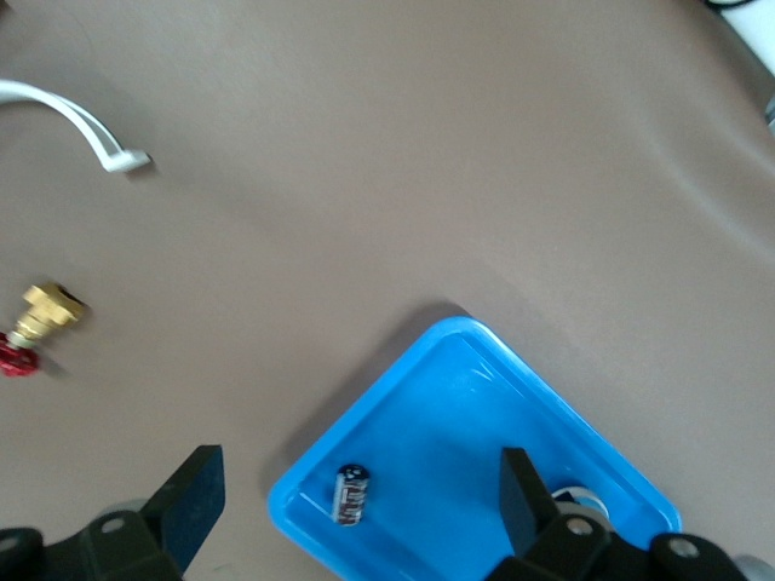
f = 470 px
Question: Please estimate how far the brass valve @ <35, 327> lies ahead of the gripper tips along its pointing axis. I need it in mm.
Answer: 216

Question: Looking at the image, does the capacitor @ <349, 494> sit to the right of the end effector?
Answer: no

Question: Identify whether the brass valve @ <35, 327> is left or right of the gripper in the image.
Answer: left

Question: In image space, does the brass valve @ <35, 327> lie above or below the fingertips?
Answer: above

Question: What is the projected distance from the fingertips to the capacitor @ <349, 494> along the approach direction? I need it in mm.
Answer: 243

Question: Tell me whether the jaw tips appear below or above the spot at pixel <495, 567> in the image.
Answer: above

